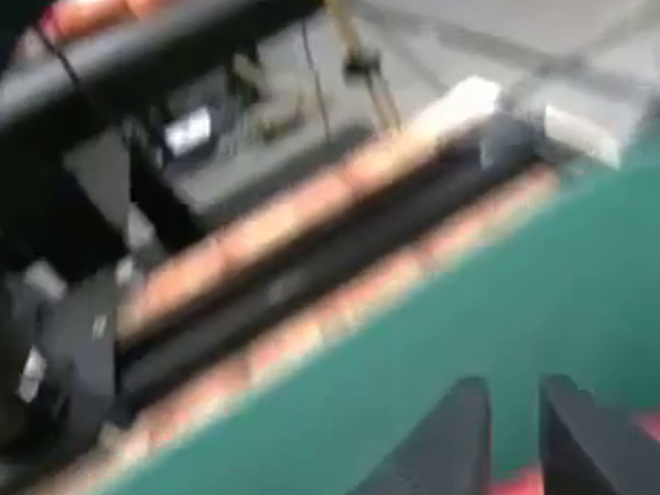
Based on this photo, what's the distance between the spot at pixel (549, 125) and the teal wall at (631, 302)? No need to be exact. About 0.26 metres.
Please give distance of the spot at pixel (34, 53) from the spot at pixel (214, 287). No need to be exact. I'd say 0.43 metres.
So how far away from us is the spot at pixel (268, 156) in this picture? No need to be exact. About 3.07 metres from the camera.
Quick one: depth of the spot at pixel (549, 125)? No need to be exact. Somewhere near 0.44 metres.
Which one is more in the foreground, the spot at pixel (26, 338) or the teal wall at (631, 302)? The teal wall at (631, 302) is closer to the camera.
